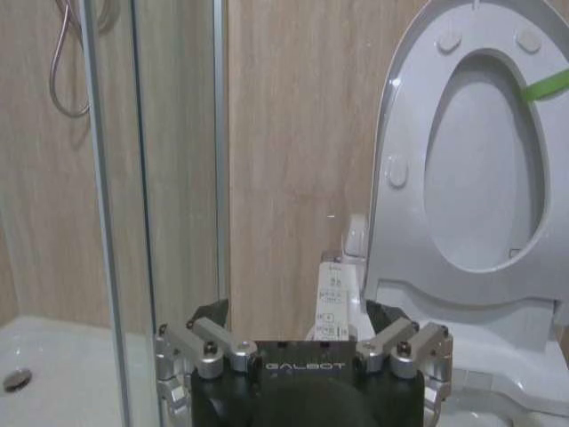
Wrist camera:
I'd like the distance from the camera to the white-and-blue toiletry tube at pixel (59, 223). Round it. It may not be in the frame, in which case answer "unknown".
unknown
Give a pixel on the lid, and its distance along the optical axis in inches. It may not be in the frame, in which case answer "unknown".
(484, 160), 22 inches
